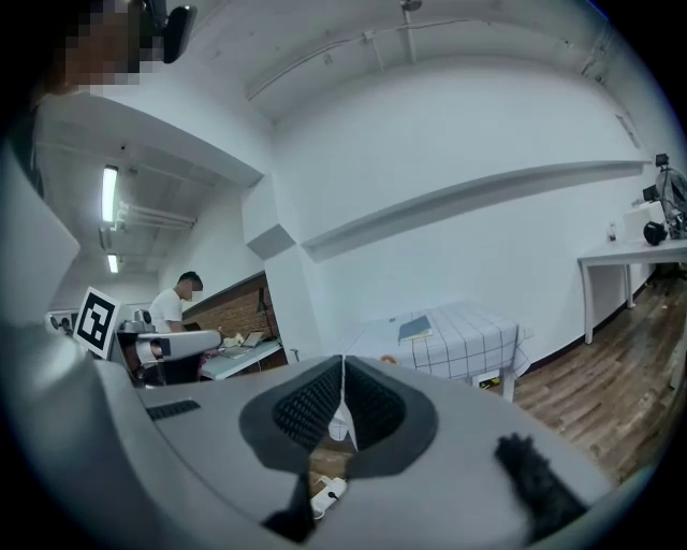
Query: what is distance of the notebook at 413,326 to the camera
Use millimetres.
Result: ~735 mm
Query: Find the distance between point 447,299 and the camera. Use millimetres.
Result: ~991 mm
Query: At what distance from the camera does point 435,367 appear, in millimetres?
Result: ~494 mm
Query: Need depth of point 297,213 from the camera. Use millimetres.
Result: ~1241 mm
